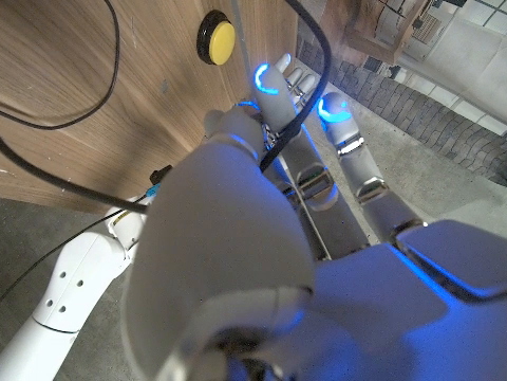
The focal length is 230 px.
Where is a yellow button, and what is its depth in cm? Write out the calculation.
Position in the image: (219, 38)
Endpoints: (196, 37), (235, 37)
Size in the image = 235 − 196 = 39 px
Real size ≈ 7.7 cm
Distance from the camera = focal length × real size / size in the image = 230 × 7.7 / 39 = 45.4 cm
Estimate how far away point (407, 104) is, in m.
0.740
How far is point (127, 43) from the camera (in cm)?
33.5
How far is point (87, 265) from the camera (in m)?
0.318
